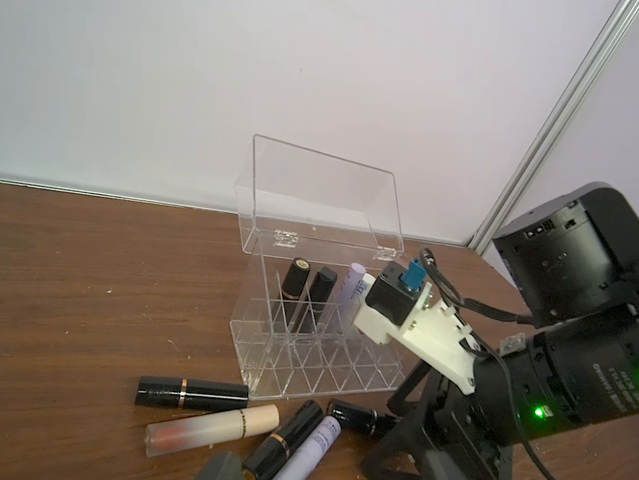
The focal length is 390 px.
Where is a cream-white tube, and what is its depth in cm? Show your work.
Position in the image: (208, 429)
Opposite edges: (144, 441), (278, 414)
Apparent size = sqrt((278 - 144)^2 + (441 - 414)^2) = 137 px
Actual size ≈ 9.3 cm
Distance = focal length * actual size / apparent size = 390 * 9.3 / 137 = 26.5 cm
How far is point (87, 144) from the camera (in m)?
0.47
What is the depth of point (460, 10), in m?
0.58
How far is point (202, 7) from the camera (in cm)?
44.6
